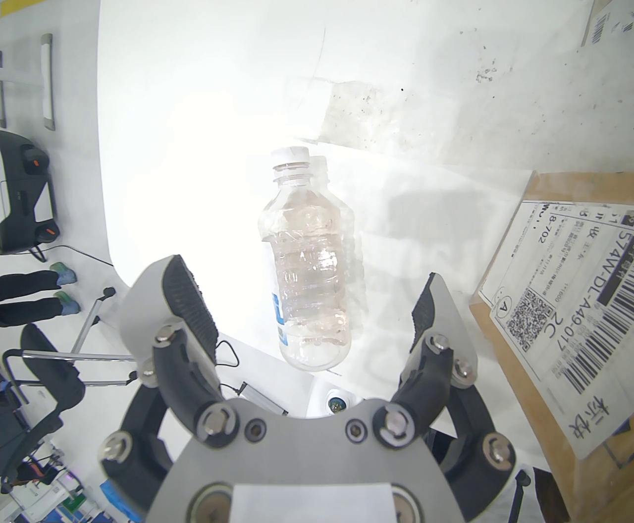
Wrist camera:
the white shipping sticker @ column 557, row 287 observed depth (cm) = 10.4
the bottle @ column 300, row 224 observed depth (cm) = 17.0
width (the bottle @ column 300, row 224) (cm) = 6.1
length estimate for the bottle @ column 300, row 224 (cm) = 17.7
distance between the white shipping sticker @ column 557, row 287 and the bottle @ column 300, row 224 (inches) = 5.7
